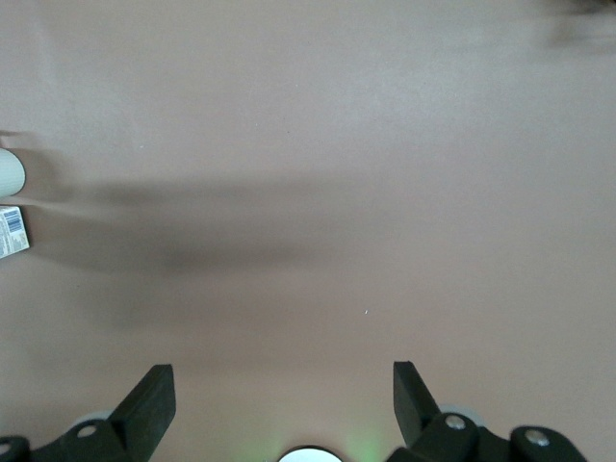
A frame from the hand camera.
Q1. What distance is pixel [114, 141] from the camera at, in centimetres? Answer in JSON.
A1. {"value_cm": 57.9}

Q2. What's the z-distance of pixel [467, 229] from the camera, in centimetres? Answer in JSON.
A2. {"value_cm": 56.7}

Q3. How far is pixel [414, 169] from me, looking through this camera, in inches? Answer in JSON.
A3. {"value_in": 21.7}

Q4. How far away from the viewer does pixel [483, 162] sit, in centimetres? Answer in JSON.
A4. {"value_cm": 54.0}

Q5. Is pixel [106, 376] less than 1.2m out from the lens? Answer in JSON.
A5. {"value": true}

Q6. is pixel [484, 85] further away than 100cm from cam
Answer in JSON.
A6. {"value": false}

